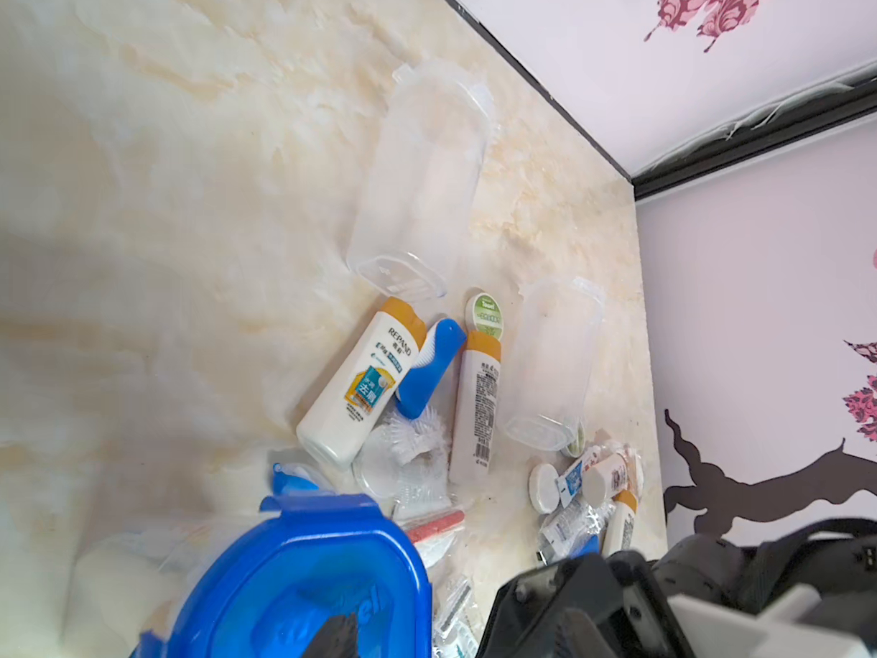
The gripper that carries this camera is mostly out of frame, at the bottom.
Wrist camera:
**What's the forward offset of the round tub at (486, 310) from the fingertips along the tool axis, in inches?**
Estimated 14.1 in.

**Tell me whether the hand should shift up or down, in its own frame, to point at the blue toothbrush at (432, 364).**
It's down.

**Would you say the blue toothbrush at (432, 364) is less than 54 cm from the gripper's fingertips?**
yes

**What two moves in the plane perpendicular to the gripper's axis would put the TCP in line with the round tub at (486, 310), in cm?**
Go 3.3 cm to the right and 6.6 cm down.

